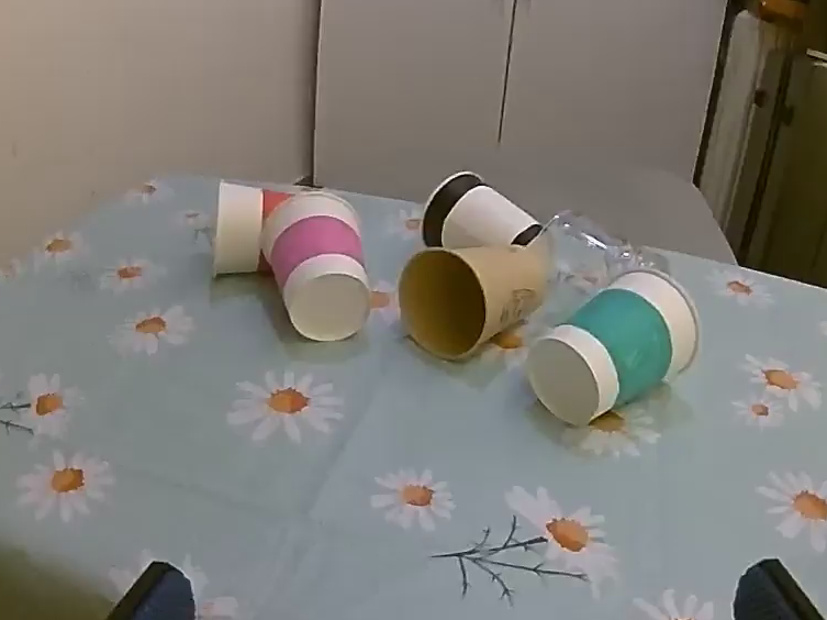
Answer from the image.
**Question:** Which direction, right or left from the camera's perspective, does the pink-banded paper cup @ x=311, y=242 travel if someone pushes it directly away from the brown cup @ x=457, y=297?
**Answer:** left

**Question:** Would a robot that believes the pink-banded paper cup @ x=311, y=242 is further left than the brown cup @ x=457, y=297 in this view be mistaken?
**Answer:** no

